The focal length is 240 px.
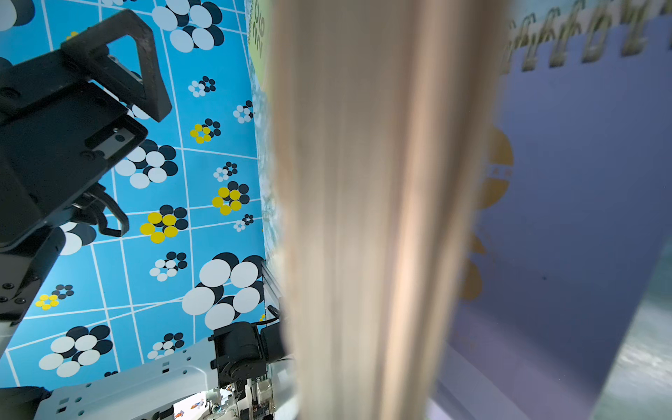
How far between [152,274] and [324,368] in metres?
0.679

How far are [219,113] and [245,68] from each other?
13.5 cm

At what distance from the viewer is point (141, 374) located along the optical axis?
0.348m

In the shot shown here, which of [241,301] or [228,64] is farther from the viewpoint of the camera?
[241,301]

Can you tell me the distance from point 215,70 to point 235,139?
0.541 feet

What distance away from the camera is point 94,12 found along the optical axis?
0.501 metres

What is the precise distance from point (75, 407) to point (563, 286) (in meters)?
0.535

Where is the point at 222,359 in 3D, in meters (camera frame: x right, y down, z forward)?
(-0.210, 0.236, 0.386)

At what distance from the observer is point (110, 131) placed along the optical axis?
188 millimetres

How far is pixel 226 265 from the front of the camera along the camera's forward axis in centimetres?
67.6

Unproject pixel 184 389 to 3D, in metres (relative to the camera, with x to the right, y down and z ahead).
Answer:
(-0.250, 0.259, 0.355)

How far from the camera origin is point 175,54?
56.5 cm

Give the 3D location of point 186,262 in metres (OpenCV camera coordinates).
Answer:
(-0.435, 0.142, 0.624)

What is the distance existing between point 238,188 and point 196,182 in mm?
100

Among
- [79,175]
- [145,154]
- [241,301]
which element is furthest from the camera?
[241,301]

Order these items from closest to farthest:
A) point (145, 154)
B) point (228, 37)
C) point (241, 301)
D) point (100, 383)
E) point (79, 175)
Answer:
1. point (79, 175)
2. point (100, 383)
3. point (145, 154)
4. point (228, 37)
5. point (241, 301)

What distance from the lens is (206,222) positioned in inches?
25.04

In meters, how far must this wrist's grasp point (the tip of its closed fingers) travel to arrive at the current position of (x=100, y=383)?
0.457

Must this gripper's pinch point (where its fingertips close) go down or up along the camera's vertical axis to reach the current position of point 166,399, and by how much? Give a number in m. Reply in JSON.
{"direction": "down", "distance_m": 0.215}

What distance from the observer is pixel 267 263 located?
64.1 cm

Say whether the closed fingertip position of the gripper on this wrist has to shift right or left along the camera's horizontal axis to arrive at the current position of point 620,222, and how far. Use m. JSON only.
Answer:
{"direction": "right", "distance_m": 0.102}

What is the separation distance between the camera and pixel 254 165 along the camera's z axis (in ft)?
2.222

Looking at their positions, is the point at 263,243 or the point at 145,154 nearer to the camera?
the point at 145,154

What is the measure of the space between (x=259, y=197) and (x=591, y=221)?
700 millimetres

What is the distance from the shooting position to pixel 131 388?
330 mm

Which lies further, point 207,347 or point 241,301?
point 241,301

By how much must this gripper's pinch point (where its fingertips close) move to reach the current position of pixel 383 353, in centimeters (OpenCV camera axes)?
(1.7, 1.9, 2.3)
